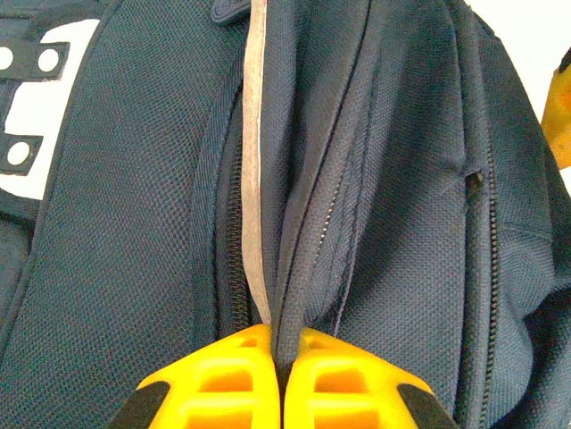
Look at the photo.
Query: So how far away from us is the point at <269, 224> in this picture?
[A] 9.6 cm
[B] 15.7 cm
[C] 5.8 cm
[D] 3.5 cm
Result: [A]
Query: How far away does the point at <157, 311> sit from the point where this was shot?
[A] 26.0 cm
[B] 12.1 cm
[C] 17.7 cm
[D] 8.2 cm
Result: [B]
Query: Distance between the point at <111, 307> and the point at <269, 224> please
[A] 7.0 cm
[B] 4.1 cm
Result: [A]
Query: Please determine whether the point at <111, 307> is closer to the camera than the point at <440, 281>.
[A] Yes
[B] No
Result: [B]
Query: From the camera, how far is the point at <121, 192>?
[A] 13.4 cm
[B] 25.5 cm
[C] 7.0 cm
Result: [A]
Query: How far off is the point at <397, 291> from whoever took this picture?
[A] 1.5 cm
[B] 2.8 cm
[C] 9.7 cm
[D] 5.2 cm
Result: [C]
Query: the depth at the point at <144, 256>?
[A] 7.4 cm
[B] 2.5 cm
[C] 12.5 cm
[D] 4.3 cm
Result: [C]
